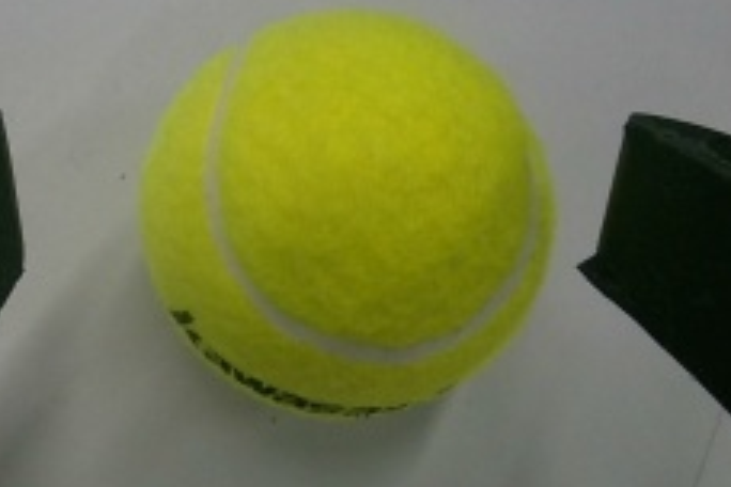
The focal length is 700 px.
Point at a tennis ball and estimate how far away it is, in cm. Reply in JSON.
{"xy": [347, 200], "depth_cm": 8.7}
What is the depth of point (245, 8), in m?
0.173
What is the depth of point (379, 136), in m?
0.089
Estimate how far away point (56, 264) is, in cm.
13.8
